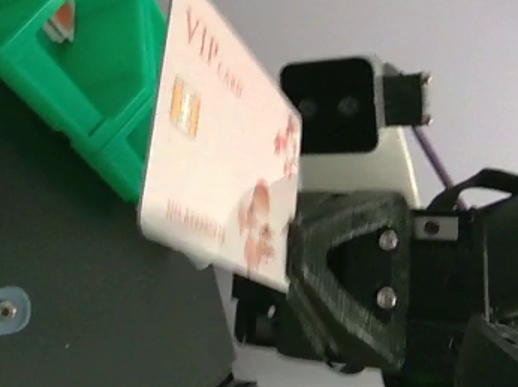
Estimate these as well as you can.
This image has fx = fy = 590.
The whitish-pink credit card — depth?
13.2 cm

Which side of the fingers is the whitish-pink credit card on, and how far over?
Right: 0.6 cm

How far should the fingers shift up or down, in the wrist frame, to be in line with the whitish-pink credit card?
Up: 0.4 cm

